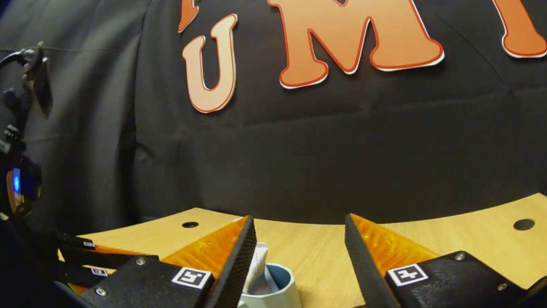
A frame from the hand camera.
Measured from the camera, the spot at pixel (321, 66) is 17.3 in away.
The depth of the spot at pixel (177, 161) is 32.8 in.
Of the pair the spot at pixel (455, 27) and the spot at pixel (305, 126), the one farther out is the spot at pixel (305, 126).
